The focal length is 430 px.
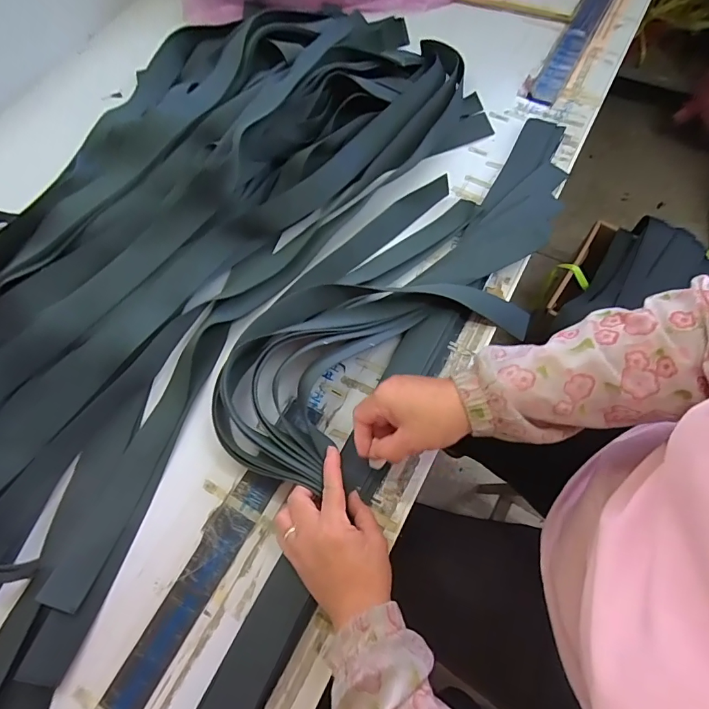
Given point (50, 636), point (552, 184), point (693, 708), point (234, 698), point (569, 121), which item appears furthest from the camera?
point (569, 121)

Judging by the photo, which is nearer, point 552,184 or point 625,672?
point 625,672

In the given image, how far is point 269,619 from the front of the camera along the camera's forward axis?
1.846 feet

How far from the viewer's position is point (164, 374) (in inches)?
19.91

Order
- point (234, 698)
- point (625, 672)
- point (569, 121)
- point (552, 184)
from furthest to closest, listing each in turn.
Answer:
point (569, 121) → point (552, 184) → point (234, 698) → point (625, 672)

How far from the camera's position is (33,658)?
381 mm

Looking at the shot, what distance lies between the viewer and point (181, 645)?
40.2 centimetres

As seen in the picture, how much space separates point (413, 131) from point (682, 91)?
5.293ft

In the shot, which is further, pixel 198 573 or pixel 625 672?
pixel 198 573

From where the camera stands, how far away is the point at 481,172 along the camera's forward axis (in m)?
0.621

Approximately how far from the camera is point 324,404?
19.32 inches

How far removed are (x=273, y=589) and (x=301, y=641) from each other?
0.645 ft

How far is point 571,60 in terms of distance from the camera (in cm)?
70.1

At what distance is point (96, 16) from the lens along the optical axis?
2.708 ft

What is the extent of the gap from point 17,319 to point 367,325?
388mm

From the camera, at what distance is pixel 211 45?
662 mm

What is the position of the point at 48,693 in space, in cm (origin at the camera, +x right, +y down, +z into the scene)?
(-27.0, 29.9, 37.8)

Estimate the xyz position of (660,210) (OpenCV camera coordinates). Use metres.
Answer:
(1.068, -0.503, 1.495)

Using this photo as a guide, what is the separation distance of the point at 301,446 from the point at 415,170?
0.436 m

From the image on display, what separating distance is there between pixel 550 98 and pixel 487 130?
0.126m

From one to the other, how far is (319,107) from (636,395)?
542mm

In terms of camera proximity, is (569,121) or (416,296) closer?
(416,296)

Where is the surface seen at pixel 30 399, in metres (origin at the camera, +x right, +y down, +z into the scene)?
(-0.352, 0.049, 0.466)
